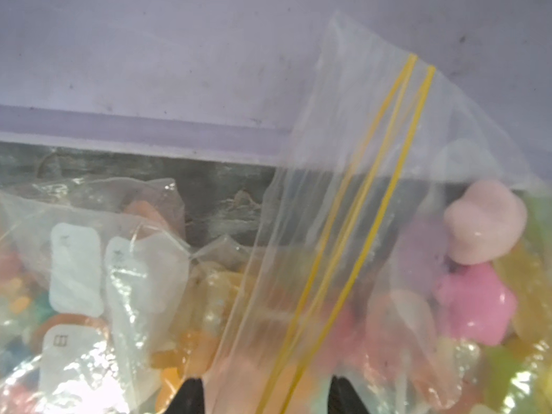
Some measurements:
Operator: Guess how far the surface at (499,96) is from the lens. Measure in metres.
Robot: approximately 0.111 meters
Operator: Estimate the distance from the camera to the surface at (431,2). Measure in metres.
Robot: approximately 0.106 meters
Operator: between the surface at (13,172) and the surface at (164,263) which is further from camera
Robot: the surface at (13,172)
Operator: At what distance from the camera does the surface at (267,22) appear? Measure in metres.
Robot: approximately 0.108 meters
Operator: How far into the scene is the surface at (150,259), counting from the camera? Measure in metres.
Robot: approximately 0.103 meters
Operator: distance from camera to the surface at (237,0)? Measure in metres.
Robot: approximately 0.107 meters
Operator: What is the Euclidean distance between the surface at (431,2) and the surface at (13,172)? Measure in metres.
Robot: approximately 0.149 meters
